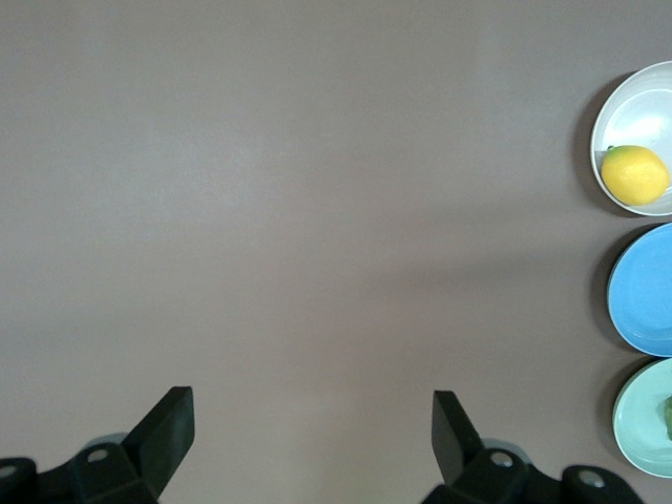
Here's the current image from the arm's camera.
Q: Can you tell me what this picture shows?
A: A robot gripper's two black fingers reach over a mostly empty grey surface, with a white dish holding a lemon, a blue dish and a pale green dish along the right edge.
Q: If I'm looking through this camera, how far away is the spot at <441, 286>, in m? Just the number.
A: 0.586
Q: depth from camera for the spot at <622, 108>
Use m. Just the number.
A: 0.549
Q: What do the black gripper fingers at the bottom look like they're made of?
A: Black plastic or metal
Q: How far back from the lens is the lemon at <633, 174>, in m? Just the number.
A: 0.530
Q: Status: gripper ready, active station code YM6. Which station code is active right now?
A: YM6
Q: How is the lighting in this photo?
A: The lighting is soft and fairly even, with gentle shadows beside the dishes.
